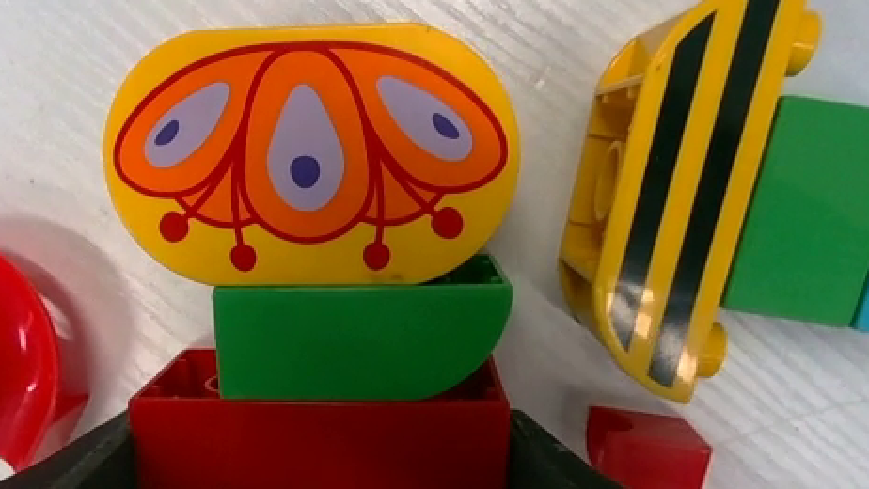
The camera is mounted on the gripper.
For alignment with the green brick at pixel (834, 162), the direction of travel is right.
